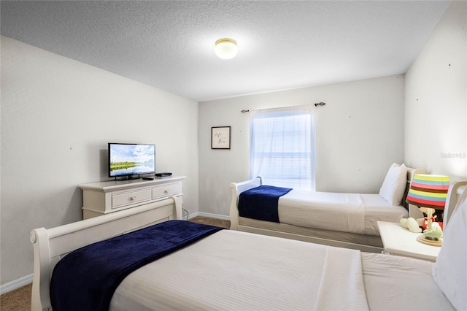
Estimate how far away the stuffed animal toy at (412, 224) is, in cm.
179.1
